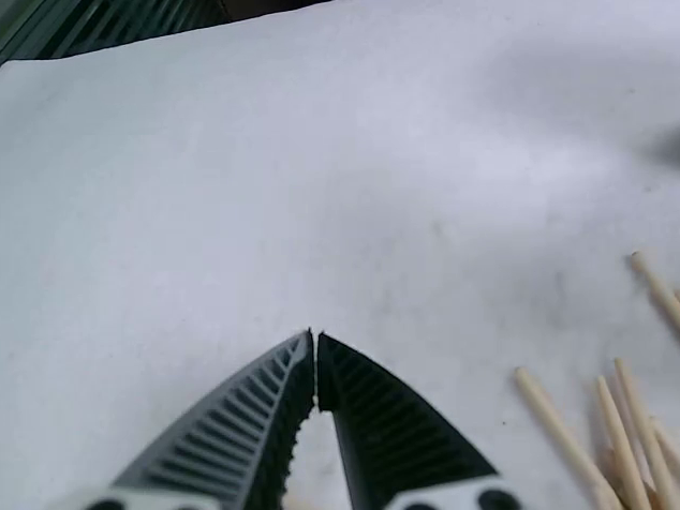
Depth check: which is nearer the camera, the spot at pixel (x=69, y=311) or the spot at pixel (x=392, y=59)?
The spot at pixel (x=69, y=311)
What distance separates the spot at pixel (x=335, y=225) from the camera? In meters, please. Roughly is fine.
0.26 m
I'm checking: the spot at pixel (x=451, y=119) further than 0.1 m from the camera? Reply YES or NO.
YES
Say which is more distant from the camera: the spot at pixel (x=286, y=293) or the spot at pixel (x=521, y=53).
The spot at pixel (x=521, y=53)
